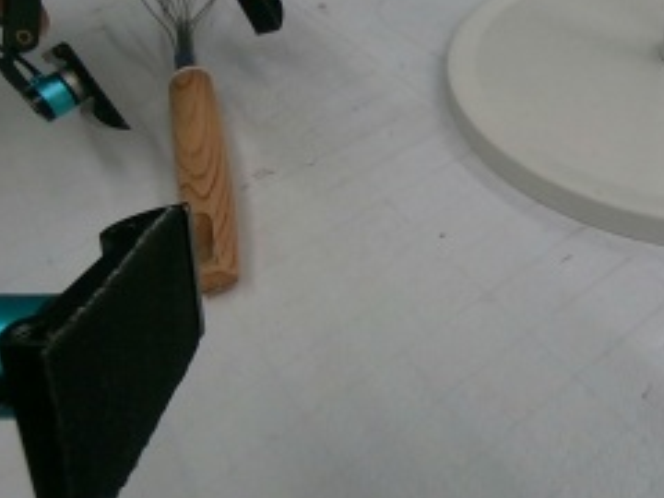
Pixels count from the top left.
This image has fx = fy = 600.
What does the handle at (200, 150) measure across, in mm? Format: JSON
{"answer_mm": 19}
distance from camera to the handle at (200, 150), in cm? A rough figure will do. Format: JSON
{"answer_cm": 24}
